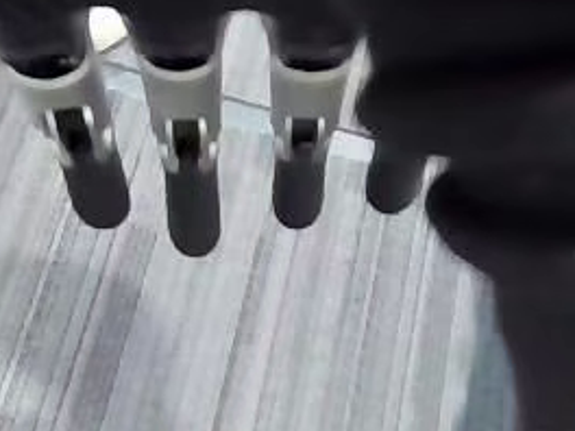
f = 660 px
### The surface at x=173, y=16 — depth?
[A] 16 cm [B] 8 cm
B

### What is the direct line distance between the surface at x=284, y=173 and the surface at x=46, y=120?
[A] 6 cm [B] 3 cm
A

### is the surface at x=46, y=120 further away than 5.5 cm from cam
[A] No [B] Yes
B

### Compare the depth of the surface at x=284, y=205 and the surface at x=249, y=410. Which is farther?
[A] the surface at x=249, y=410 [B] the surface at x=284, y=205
A

